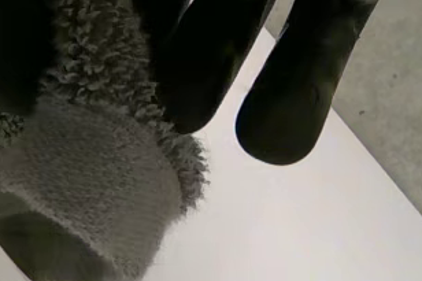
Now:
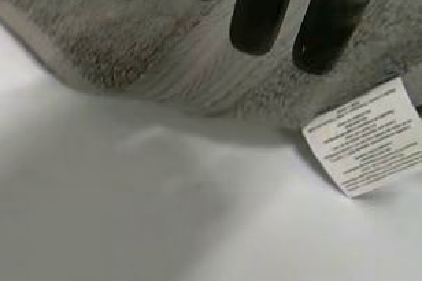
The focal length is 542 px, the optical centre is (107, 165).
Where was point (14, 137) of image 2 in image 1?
out of view
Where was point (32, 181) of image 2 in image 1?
out of view
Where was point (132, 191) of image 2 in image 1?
out of view
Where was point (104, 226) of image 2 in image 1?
out of view
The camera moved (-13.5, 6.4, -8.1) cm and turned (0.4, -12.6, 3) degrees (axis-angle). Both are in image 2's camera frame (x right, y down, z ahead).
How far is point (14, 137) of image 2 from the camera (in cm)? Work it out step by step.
In image 1: out of view, so can't triangulate
Estimated depth ≈ 25.0 cm
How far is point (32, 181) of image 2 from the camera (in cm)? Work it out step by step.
In image 1: out of view, so can't triangulate
Estimated depth ≈ 24.1 cm
